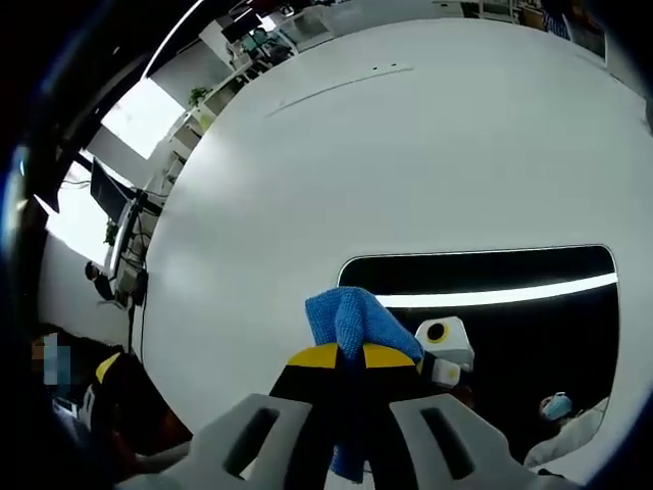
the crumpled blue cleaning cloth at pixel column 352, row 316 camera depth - 4.2 inches
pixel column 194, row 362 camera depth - 8.0 inches
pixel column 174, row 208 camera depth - 18.3 inches
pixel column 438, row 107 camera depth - 7.4 inches
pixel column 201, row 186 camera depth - 15.3 inches
